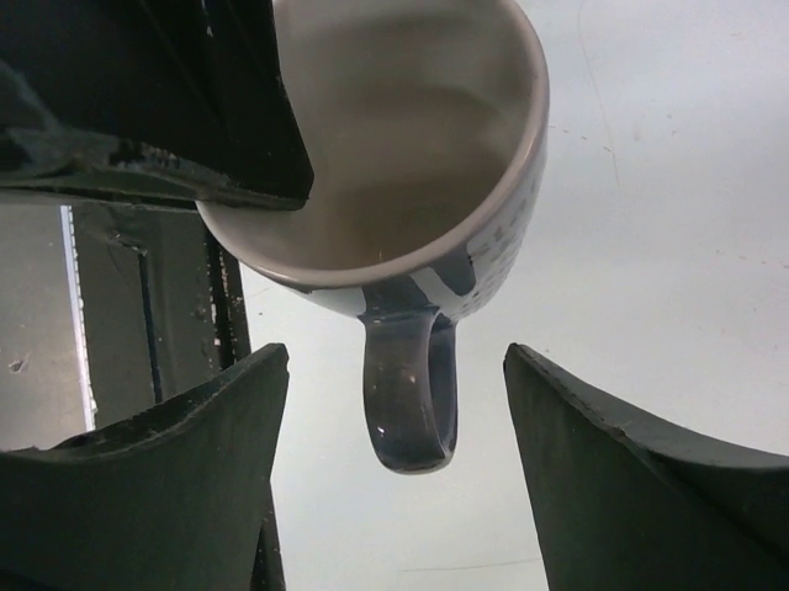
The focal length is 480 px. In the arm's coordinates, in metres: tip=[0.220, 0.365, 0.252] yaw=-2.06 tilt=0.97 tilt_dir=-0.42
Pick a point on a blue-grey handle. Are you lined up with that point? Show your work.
Blue-grey handle: at (409, 400)
Going straight down, the gripper lands at: (396, 353)
Offset right in the image ≈ 0.009 m
Offset up in the image ≈ -0.006 m
Image right, in the arm's axes = (cos(yaw), sin(yaw)) = (cos(-2.06), sin(-2.06)) = (-0.470, -0.883)
Image up, in the arm's axes = (-sin(yaw), cos(yaw)) = (0.883, -0.470)
Move = offset right · image right + offset up · image up = 0.009 · (-0.470, -0.883) + (-0.006) · (0.883, -0.470) = (-0.010, -0.005) m
New position = tip + move = (0.220, 0.365) + (-0.010, -0.005) = (0.210, 0.360) m
Distance to move = √((-0.010)² + (-0.005)²) = 0.011 m
Lined up (within 0.02 m)? 0.011 < 0.02, so yes
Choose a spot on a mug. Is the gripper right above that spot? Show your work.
Mug: at (419, 148)
Going straight down, the gripper lands at: (396, 353)
Offset right in the image ≈ 0.009 m
Offset up in the image ≈ 0.055 m
Image right, in the arm's axes = (cos(yaw), sin(yaw)) = (cos(-2.06), sin(-2.06)) = (-0.470, -0.883)
Image up, in the arm's axes = (-sin(yaw), cos(yaw)) = (0.883, -0.470)
Move = offset right · image right + offset up · image up = 0.009 · (-0.470, -0.883) + 0.055 · (0.883, -0.470) = (0.044, -0.034) m
New position = tip + move = (0.220, 0.365) + (0.044, -0.034) = (0.264, 0.331) m
Distance to move = √(0.044² + (-0.034)²) = 0.056 m
Lined up (within 0.02 m)? 0.056 ≥ 0.02, so no
